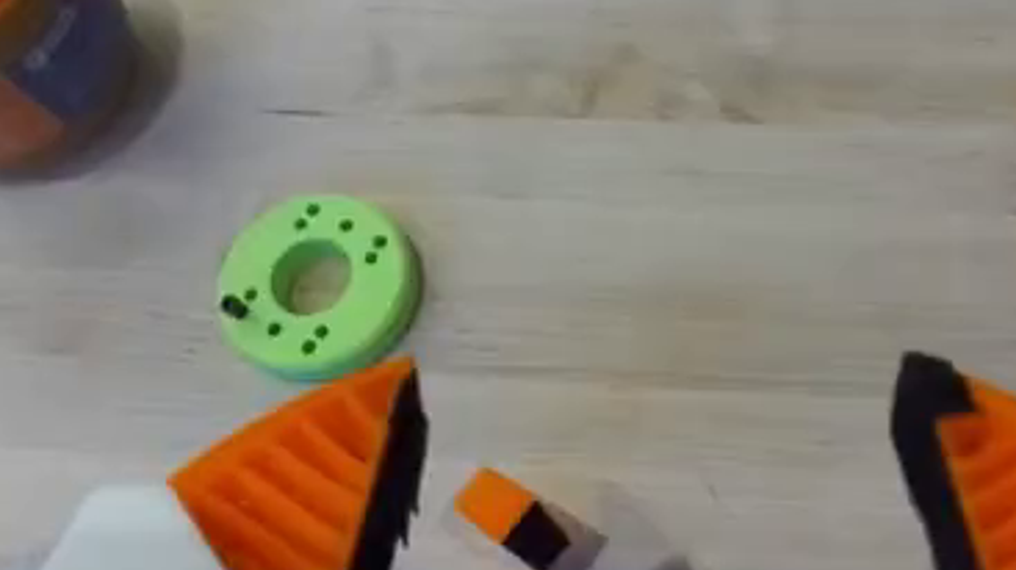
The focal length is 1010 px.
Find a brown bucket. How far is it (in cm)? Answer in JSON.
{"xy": [6, 98], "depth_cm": 45.4}
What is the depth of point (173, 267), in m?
0.486
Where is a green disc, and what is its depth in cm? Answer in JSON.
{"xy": [314, 233], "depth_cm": 46.4}
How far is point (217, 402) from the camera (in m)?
0.459
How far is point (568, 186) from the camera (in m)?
0.484
